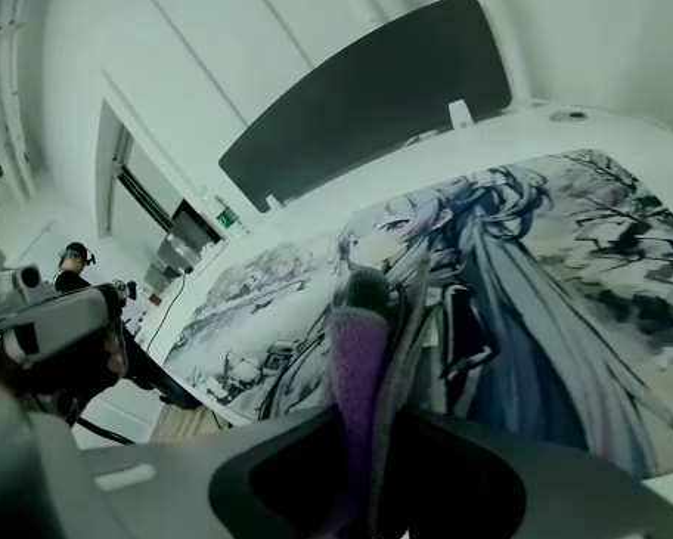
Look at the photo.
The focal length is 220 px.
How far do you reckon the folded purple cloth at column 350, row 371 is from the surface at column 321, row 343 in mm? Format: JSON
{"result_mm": 96}

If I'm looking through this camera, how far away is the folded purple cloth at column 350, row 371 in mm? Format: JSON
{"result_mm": 89}

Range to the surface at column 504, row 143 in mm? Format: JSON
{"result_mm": 253}

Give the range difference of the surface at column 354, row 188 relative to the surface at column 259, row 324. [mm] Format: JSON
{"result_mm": 174}

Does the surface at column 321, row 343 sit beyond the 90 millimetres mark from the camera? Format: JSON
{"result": true}

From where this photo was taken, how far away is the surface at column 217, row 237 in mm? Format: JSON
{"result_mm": 1119}

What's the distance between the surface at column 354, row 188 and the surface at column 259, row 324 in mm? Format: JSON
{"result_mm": 319}

